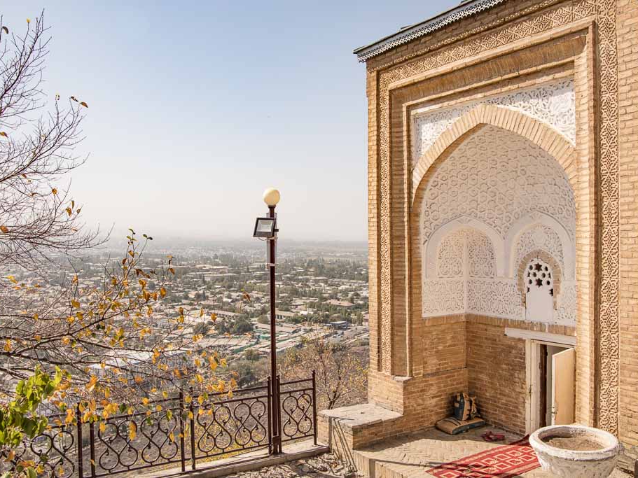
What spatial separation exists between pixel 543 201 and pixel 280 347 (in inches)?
492

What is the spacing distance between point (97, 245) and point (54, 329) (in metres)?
0.85

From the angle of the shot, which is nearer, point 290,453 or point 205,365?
point 205,365

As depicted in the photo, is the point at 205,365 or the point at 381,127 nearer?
the point at 205,365

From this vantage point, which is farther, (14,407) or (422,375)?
(422,375)

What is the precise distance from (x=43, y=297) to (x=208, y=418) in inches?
415

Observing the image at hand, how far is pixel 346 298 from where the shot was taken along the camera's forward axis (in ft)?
69.9

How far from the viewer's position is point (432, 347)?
296 inches

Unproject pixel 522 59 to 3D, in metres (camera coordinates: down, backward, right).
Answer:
(-1.87, -5.88, 2.12)

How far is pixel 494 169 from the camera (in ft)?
23.8

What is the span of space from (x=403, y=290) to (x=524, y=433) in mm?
2398

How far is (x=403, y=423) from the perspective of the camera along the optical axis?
7.13 meters

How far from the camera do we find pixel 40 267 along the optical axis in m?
5.20

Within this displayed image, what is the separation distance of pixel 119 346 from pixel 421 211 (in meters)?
3.96

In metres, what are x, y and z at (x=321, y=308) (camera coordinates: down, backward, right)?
(2.36, -19.30, 0.07)

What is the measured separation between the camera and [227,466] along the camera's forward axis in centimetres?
630

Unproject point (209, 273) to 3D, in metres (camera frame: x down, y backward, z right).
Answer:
(0.82, -13.42, -2.57)

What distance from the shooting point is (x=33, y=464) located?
14.3 feet

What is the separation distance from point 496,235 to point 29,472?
6.23 meters

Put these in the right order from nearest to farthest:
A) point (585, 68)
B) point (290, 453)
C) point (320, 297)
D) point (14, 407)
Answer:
point (14, 407)
point (585, 68)
point (290, 453)
point (320, 297)

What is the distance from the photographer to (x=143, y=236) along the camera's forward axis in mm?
5107

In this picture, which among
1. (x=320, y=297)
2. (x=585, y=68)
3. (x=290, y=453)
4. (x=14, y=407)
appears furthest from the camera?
(x=320, y=297)

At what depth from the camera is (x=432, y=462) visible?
6.32 meters
